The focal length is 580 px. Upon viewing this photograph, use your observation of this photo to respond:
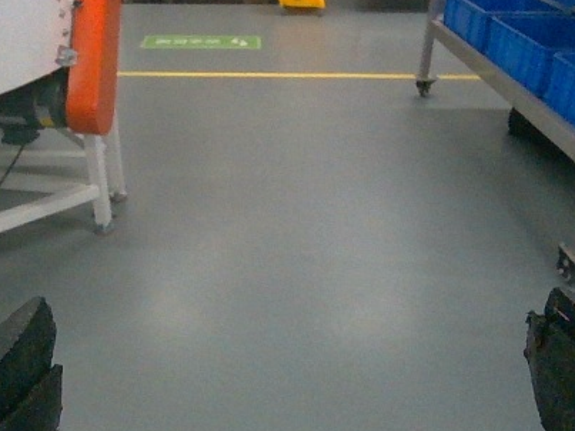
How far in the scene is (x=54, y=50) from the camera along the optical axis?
138.6cm

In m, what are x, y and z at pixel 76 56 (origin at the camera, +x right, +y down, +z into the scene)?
(-0.545, -0.412, 1.434)

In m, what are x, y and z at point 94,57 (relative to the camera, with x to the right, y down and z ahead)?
(-0.497, -0.408, 1.435)

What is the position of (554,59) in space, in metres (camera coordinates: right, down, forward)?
(0.840, -0.496, 1.846)

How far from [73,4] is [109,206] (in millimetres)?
664

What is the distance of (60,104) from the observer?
57.26 inches

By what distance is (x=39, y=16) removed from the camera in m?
1.304

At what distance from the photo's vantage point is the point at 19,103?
1.458 metres

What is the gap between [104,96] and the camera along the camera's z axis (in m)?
1.493

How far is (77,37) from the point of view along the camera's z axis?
1.431m

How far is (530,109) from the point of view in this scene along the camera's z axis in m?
1.932

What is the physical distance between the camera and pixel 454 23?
102.06 inches

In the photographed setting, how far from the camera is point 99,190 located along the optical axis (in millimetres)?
1776
